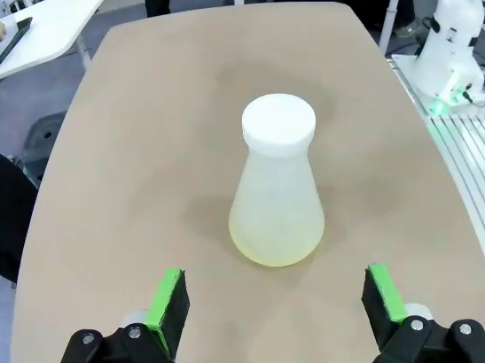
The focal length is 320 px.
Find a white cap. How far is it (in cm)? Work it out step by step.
Pixel: (279, 121)
Opposite edges: (242, 124), (315, 124)
Apparent size = 315 − 242 = 73 px
True size ≈ 5.0 cm
Depth = focal length × true size / apparent size = 320 × 5.0 / 73 = 21.9 cm
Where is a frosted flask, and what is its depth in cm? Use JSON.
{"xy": [277, 212], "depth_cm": 26.2}
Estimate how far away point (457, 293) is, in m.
0.312
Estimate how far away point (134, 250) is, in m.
0.339
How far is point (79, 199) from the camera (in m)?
0.376
